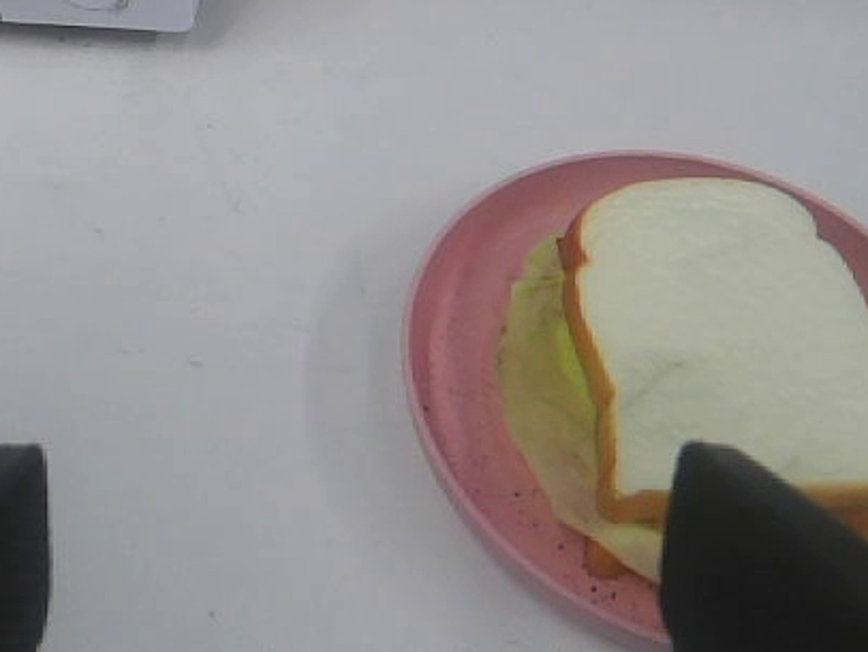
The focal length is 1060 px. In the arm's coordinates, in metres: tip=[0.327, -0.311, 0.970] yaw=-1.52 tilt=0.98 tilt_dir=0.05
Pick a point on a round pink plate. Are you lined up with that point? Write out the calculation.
Round pink plate: at (460, 308)
Spot straight below the gripper: below the picture
Error right in the picture ~ 0.050 m
Error up in the picture ~ 0.179 m
Picture right, in the arm's axes = (cos(yaw), sin(yaw)) = (cos(-1.52), sin(-1.52)) = (0.051, -0.999)
Picture up, in the arm's axes = (-sin(yaw), cos(yaw)) = (0.999, 0.051)
Move = error right * picture right + error up * picture up = 0.050 * (0.051, -0.999) + 0.179 * (0.999, 0.051) = (0.181, -0.041) m
New position = tip + move = (0.327, -0.311) + (0.181, -0.041) = (0.508, -0.352) m
Length of the move = sqrt(0.181**2 + (-0.041)**2) = 0.186 m
Lined up (within 0.02 m)? 0.186 >= 0.02, so no
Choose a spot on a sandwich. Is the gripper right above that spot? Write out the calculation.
Sandwich: at (740, 343)
Spot straight below the gripper: below the picture
Error right in the picture ~ 0.136 m
Error up in the picture ~ 0.137 m
Picture right, in the arm's axes = (cos(yaw), sin(yaw)) = (cos(-1.52), sin(-1.52)) = (0.051, -0.999)
Picture up, in the arm's axes = (-sin(yaw), cos(yaw)) = (0.999, 0.051)
Move = error right * picture right + error up * picture up = 0.136 * (0.051, -0.999) + 0.137 * (0.999, 0.051) = (0.144, -0.129) m
New position = tip + move = (0.327, -0.311) + (0.144, -0.129) = (0.471, -0.440) m
Length of the move = sqrt(0.144**2 + (-0.129)**2) = 0.193 m
Lined up (within 0.02 m)? 0.193 >= 0.02, so no
